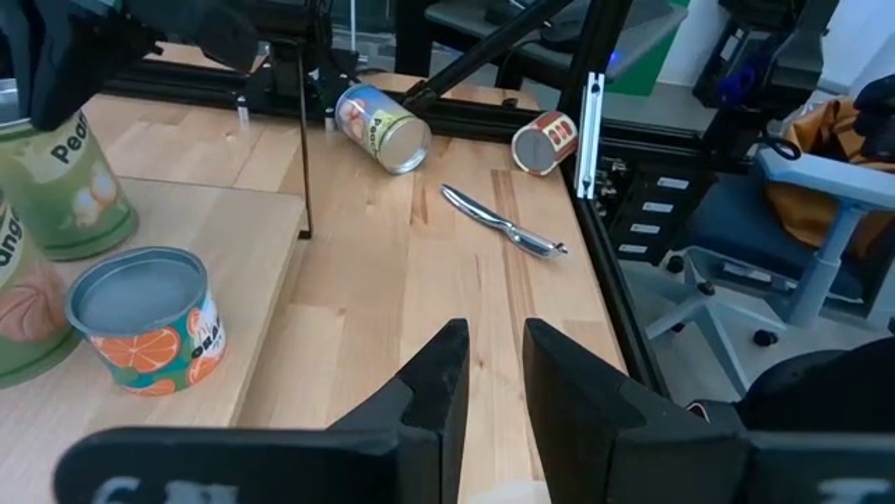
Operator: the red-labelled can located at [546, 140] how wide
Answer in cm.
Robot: The real-world width of the red-labelled can located at [546, 140] is close to 5.9 cm.
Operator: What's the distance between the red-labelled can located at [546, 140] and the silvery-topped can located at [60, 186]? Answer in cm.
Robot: The vector from the red-labelled can located at [546, 140] to the silvery-topped can located at [60, 186] has a length of 45.0 cm.
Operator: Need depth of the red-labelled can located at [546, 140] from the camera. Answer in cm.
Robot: Measured from the camera, the red-labelled can located at [546, 140] is 53.9 cm away.
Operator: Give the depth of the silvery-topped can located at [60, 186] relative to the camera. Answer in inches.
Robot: The silvery-topped can located at [60, 186] appears at a camera distance of 10.9 in.
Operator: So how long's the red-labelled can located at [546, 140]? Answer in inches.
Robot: The maximum extent of the red-labelled can located at [546, 140] is roughly 3.3 in.
